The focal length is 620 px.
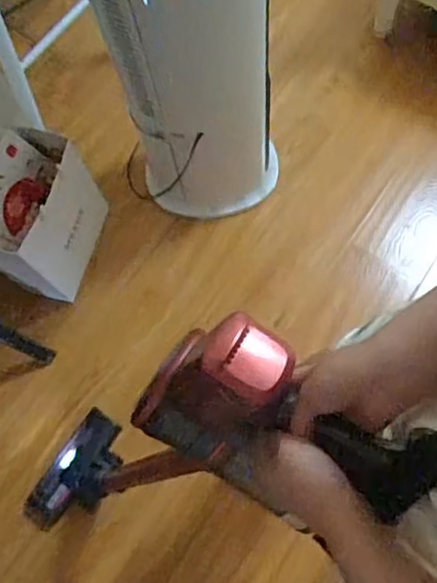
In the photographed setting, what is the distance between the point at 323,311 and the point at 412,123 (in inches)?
19.59

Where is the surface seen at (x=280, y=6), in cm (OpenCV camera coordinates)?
(15.2, -69.6, 143.4)

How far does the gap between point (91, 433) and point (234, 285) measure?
0.45 meters

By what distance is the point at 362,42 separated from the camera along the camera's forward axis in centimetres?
135.7

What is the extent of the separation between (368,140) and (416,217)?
22.0 centimetres

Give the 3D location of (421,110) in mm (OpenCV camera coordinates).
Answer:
(480, -428, 1387)

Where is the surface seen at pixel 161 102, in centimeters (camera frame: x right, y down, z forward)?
(-9.8, -33.6, 106.9)

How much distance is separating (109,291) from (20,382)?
0.909 ft

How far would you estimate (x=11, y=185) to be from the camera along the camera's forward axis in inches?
47.81

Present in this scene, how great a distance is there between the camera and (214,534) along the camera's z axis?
1.35 m

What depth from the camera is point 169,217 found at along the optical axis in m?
1.45

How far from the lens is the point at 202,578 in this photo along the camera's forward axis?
4.342ft

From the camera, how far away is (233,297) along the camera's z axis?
1464 millimetres

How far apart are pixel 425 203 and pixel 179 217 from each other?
1.901 feet

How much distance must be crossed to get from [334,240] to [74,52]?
2.771ft

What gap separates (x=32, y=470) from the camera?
142.8cm

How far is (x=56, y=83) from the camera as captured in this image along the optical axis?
66.16 inches

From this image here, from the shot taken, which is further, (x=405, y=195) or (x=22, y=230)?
(x=405, y=195)

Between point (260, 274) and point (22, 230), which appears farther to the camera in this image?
point (260, 274)

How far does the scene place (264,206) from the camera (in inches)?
57.35
